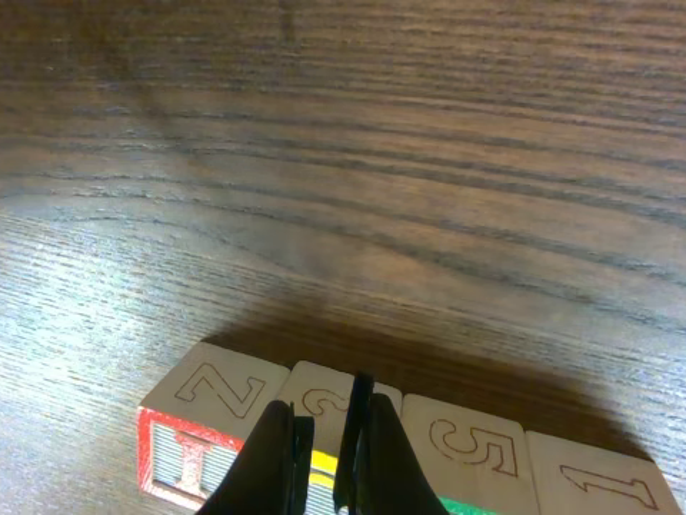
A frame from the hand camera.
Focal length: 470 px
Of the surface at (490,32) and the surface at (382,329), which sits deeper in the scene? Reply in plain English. Of the surface at (490,32) and the surface at (382,329), the one farther from the camera is the surface at (382,329).
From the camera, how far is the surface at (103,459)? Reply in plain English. The estimated depth of the surface at (103,459) from the camera is 6.4 in.
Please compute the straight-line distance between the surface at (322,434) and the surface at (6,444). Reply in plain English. The direct distance between the surface at (322,434) and the surface at (6,444) works out to 6.0 in.
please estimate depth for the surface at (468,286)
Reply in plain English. The surface at (468,286) has a depth from the camera of 4.3 in.
